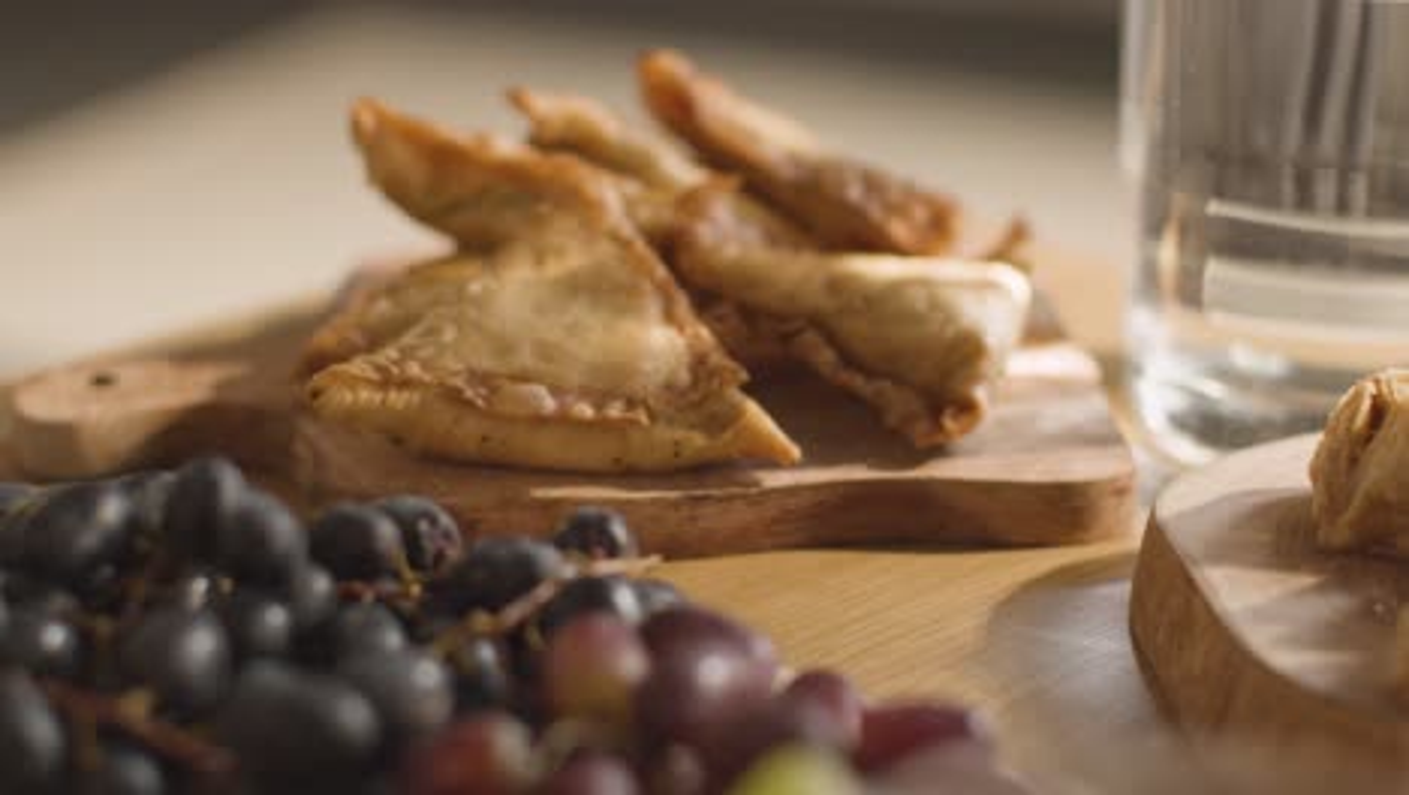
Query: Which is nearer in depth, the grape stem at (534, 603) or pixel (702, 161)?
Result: The grape stem at (534, 603).
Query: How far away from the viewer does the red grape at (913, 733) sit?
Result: 61.7 cm.
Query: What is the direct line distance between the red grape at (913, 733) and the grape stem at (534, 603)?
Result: 8.0 cm.
